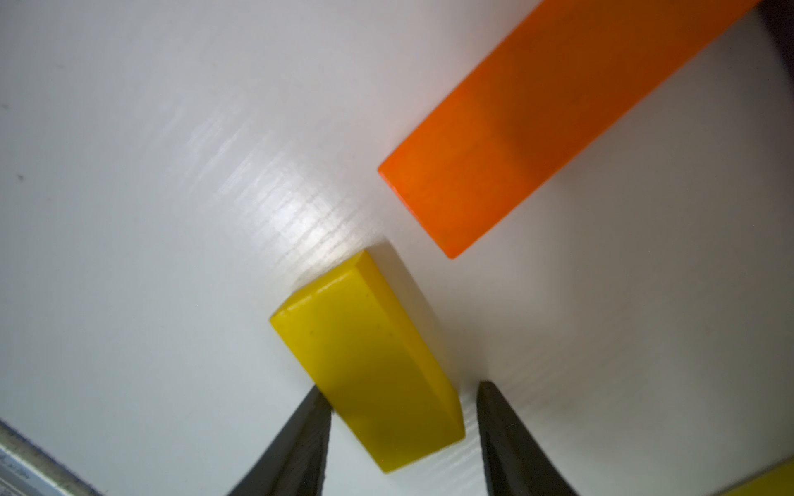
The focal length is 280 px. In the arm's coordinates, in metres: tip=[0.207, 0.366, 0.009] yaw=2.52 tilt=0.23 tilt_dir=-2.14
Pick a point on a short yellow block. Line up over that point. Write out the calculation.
Short yellow block: pixel (365, 356)
Spot straight below the gripper: (399, 404)
Offset right in the picture ≈ -0.010 m
Offset up in the picture ≈ 0.027 m
Picture right, in the arm's axes = (cos(yaw), sin(yaw)) = (cos(2.52), sin(2.52)) = (-0.813, 0.582)
Picture up, in the arm's axes = (-sin(yaw), cos(yaw)) = (-0.582, -0.813)
Move = offset right × picture right + offset up × picture up = -0.010 × (-0.813, 0.582) + 0.027 × (-0.582, -0.813) = (-0.008, -0.028) m
New position = tip + move = (0.207, 0.366) + (-0.008, -0.028) = (0.199, 0.338) m
Length of the move = √((-0.008)² + (-0.028)²) = 0.029 m
Lined up to begin with (within 0.02 m)? 0.029 ≥ 0.02, so no
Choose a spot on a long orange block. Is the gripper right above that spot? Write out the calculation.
Long orange block: pixel (550, 116)
Spot straight below the gripper: (399, 404)
Offset right in the picture ≈ 0.032 m
Offset up in the picture ≈ 0.084 m
Picture right, in the arm's axes = (cos(yaw), sin(yaw)) = (cos(2.52), sin(2.52)) = (-0.813, 0.582)
Picture up, in the arm's axes = (-sin(yaw), cos(yaw)) = (-0.582, -0.813)
Move = offset right × picture right + offset up × picture up = 0.032 × (-0.813, 0.582) + 0.084 × (-0.582, -0.813) = (-0.075, -0.050) m
New position = tip + move = (0.207, 0.366) + (-0.075, -0.050) = (0.132, 0.316) m
Length of the move = √((-0.075)² + (-0.050)²) = 0.090 m
Lined up (within 0.02 m)? 0.090 ≥ 0.02, so no
